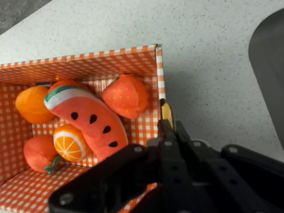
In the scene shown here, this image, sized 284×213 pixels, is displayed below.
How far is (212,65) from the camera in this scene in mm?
286

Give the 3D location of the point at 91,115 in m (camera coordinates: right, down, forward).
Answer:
(-0.055, 0.010, 0.237)

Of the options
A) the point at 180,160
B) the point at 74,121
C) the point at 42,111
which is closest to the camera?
the point at 180,160

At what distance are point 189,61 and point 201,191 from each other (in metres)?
0.222

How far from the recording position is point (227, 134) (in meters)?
0.298

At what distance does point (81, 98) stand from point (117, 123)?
5.4cm

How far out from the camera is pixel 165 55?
0.297 m

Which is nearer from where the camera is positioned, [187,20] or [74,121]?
[74,121]

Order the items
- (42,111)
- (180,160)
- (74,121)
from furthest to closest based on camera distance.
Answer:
(42,111)
(74,121)
(180,160)

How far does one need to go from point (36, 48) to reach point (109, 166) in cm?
30.6

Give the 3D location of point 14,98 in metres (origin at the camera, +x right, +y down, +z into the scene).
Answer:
(-0.191, -0.012, 0.315)

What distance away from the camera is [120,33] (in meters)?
0.305

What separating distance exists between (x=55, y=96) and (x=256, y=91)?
0.240m

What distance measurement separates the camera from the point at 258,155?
119 mm

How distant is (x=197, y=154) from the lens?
0.390 ft

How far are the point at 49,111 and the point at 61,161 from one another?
87mm

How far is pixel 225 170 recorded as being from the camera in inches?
3.89

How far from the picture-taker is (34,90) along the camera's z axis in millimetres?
288

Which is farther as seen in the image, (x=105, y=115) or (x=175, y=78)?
(x=175, y=78)

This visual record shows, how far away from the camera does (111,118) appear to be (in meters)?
0.251

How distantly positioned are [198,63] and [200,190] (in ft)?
0.727

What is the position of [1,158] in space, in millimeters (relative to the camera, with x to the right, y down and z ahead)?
(-197, 72, 293)

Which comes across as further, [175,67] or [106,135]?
[175,67]
